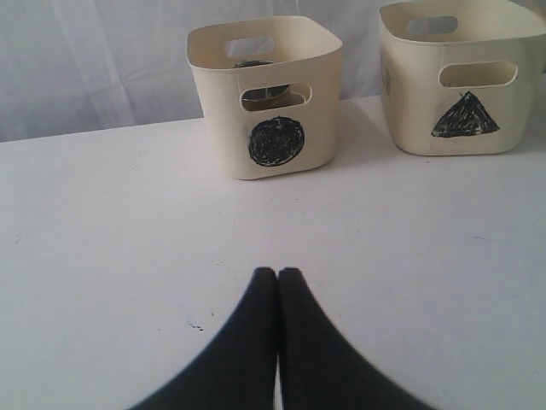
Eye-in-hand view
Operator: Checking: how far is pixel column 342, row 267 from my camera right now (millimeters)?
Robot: about 379 millimeters
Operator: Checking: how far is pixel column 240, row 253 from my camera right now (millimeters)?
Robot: about 410 millimeters
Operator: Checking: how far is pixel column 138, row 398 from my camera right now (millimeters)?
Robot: about 289 millimeters
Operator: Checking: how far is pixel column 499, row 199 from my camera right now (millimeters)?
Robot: about 447 millimeters
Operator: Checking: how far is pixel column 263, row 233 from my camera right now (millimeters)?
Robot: about 433 millimeters
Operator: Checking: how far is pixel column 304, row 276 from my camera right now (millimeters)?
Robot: about 374 millimeters
